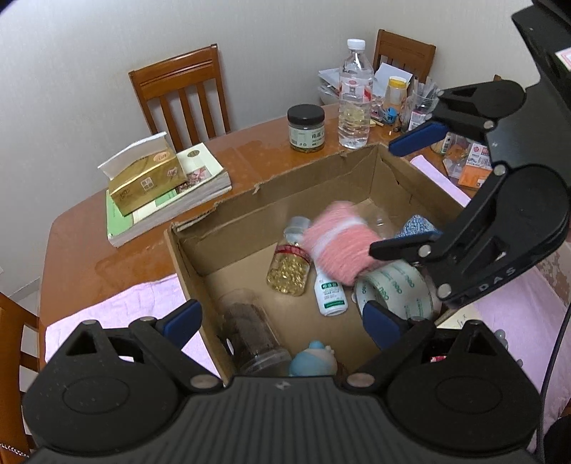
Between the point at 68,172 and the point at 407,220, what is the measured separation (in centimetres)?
136.4

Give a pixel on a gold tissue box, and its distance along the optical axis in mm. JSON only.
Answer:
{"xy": [146, 178], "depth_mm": 384}

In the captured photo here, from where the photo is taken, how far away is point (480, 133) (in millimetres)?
123

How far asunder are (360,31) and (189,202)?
138.0cm

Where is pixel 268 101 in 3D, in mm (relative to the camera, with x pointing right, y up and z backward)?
(-70, 701, -1215)

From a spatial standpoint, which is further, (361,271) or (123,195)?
(123,195)

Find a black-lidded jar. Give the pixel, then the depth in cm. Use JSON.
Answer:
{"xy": [306, 127], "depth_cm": 45.6}

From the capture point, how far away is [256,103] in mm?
1195

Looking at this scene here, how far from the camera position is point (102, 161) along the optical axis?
1005mm

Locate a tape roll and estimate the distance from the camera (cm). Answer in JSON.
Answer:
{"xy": [392, 288], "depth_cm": 22.3}

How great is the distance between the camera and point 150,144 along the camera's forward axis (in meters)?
0.384

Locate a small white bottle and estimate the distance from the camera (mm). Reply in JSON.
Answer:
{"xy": [330, 294], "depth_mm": 295}

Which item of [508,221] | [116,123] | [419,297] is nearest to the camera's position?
[508,221]

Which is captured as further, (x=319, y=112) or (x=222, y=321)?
(x=319, y=112)

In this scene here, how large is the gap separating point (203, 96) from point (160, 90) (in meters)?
0.197

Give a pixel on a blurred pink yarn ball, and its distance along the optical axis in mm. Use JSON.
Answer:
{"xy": [340, 242], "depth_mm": 259}

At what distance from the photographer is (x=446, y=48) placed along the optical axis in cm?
79.2

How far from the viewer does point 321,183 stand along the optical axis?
33.7cm

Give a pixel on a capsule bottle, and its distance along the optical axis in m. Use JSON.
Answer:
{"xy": [287, 267], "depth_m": 0.305}

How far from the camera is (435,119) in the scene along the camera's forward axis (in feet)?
0.519

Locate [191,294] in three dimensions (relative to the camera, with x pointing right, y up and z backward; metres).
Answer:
(-0.080, -0.048, -0.221)

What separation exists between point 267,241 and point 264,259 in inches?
0.96

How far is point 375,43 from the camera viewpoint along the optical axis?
1156mm
